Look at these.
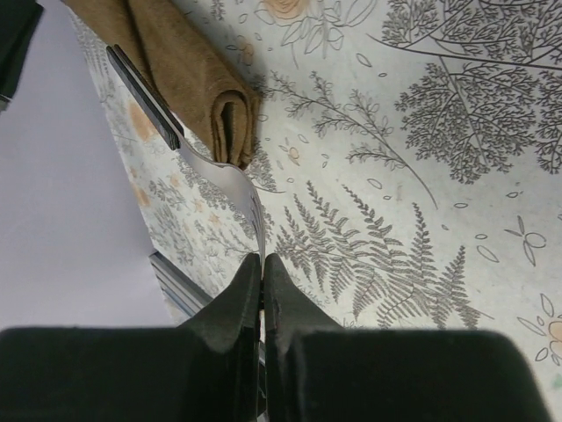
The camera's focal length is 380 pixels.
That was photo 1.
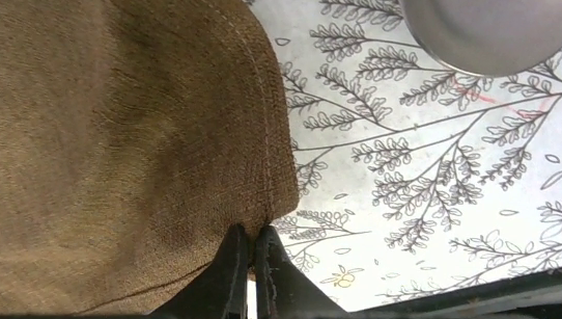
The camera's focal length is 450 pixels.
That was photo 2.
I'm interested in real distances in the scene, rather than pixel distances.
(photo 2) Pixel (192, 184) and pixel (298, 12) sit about 73 mm from each other.
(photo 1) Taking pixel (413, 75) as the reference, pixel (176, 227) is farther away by 316 mm.
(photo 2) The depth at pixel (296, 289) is 91 mm.
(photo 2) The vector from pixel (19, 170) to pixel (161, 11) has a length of 98 mm.
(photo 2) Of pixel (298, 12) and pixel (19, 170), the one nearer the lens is pixel (298, 12).
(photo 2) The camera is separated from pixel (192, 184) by 166 mm.
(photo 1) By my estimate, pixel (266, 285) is 109 mm from the camera.
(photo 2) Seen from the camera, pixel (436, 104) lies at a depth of 142 mm.
